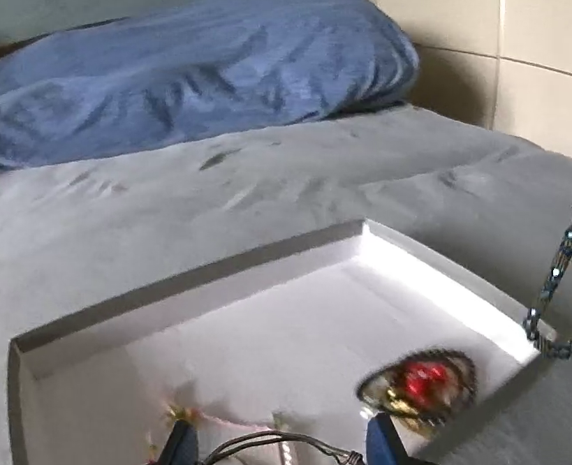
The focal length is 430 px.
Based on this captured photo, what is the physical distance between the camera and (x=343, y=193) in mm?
534

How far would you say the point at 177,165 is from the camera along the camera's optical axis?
0.664 m

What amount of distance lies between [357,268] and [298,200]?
179 mm

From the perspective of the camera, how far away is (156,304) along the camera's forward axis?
0.914ft

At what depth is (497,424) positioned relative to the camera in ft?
0.663

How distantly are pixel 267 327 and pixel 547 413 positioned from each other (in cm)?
19.2

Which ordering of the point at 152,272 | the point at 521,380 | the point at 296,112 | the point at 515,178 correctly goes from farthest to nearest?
the point at 296,112 → the point at 515,178 → the point at 152,272 → the point at 521,380

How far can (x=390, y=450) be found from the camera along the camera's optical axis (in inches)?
3.62

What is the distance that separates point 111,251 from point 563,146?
1397mm

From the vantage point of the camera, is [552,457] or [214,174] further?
[214,174]

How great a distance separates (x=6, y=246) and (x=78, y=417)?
1.099 ft

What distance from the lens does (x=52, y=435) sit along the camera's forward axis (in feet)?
0.654

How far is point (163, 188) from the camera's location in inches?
22.36

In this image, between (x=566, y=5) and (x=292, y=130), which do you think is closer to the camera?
(x=292, y=130)

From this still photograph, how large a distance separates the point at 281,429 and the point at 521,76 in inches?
60.44

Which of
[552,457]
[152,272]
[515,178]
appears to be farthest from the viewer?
[515,178]

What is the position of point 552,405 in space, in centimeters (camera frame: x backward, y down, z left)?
(-21.0, 9.7, -16.4)

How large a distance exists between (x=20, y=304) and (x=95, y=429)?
7.49 inches

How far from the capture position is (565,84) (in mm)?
1139

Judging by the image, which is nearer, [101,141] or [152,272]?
[152,272]

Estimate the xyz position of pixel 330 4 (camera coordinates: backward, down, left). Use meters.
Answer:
(-1.065, -0.637, -0.117)

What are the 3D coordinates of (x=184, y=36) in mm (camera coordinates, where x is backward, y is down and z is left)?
(-1053, -538, 265)

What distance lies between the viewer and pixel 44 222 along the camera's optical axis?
0.506 metres
